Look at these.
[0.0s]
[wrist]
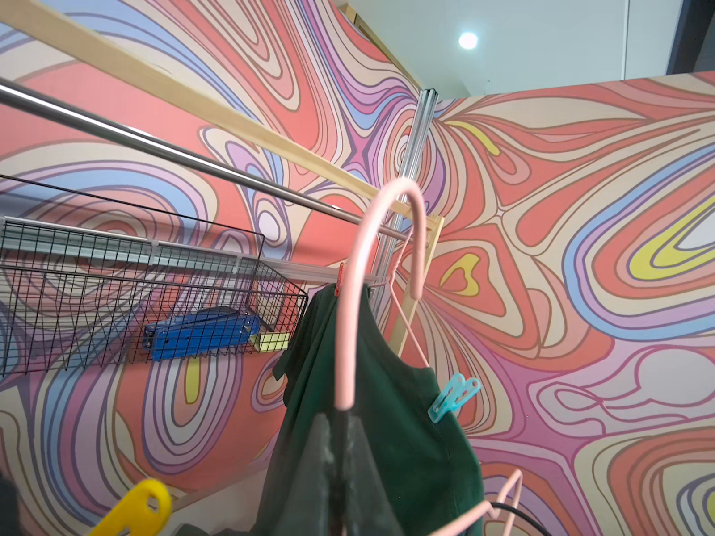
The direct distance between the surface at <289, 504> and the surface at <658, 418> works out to seventy centimetres.
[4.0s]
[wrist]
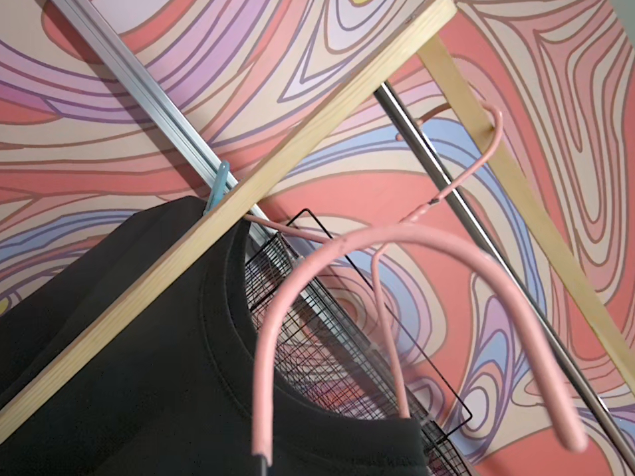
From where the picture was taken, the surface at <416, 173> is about sixty-two centimetres away.
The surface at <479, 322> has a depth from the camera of sixty-eight centimetres.
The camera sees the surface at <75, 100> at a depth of forty-nine centimetres.
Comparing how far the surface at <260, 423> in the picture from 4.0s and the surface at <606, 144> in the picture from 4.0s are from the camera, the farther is the surface at <606, 144> in the picture from 4.0s.
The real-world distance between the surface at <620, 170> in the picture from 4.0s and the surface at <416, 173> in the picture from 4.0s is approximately twenty-nine centimetres.
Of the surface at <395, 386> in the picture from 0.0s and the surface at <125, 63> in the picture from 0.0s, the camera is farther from the surface at <395, 386> in the picture from 0.0s.
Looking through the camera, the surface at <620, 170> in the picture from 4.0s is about sixty-eight centimetres away.
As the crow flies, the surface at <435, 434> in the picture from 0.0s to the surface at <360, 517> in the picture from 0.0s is twenty-six centimetres.
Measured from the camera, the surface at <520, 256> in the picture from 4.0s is sixty-seven centimetres away.
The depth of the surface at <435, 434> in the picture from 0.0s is twenty-nine centimetres.
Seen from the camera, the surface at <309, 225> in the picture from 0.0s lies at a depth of sixty-seven centimetres.
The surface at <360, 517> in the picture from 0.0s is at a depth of six centimetres.
